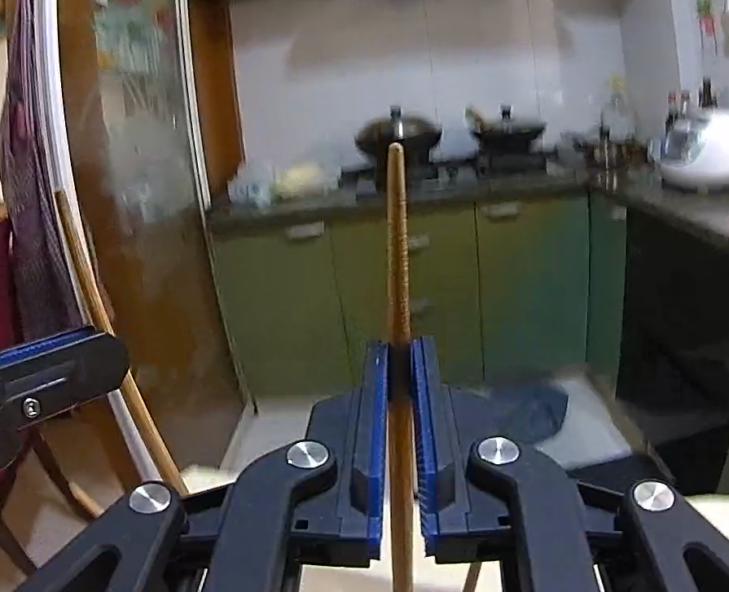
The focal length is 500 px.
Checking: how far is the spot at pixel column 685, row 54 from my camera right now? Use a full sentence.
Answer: The spot at pixel column 685, row 54 sits 141.0 cm from the camera.
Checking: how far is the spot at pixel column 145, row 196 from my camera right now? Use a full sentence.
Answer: The spot at pixel column 145, row 196 sits 124.5 cm from the camera.
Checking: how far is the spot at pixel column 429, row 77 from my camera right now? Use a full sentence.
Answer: The spot at pixel column 429, row 77 sits 191.7 cm from the camera.
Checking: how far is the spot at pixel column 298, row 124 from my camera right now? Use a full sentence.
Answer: The spot at pixel column 298, row 124 sits 200.3 cm from the camera.
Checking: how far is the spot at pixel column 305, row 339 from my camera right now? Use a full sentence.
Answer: The spot at pixel column 305, row 339 sits 178.0 cm from the camera.
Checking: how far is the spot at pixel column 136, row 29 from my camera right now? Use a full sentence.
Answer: The spot at pixel column 136, row 29 sits 115.0 cm from the camera.
